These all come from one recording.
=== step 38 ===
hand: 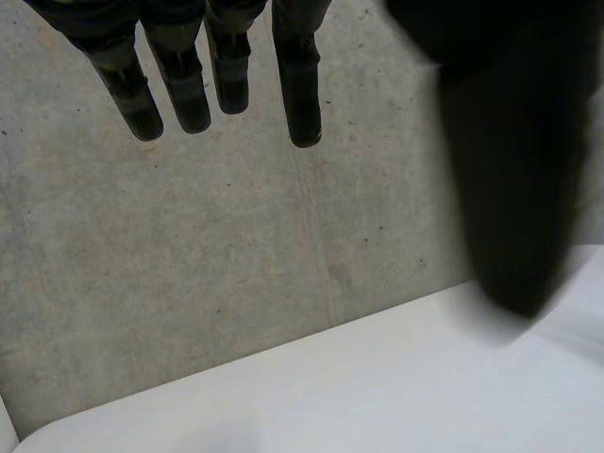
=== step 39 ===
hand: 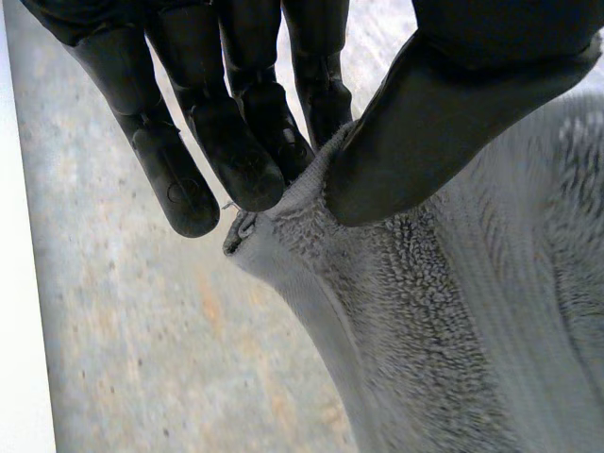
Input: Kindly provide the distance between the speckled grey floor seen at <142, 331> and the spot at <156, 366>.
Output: 51 millimetres
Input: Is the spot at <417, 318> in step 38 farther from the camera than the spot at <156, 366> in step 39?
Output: Yes
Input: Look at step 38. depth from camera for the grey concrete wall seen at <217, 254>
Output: 661 millimetres
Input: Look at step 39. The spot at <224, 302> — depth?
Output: 515 millimetres
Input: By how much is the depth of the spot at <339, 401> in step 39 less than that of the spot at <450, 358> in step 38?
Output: 81 millimetres
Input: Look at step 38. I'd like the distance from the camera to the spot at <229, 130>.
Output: 642 millimetres
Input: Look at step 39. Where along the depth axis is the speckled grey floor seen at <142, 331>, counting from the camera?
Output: 498 millimetres
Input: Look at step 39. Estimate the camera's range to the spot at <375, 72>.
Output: 716 millimetres
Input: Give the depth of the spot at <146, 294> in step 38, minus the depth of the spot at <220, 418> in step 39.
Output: 183 millimetres
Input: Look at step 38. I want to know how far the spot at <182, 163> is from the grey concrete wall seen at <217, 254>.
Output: 168 millimetres
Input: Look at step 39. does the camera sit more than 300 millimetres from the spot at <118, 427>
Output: Yes
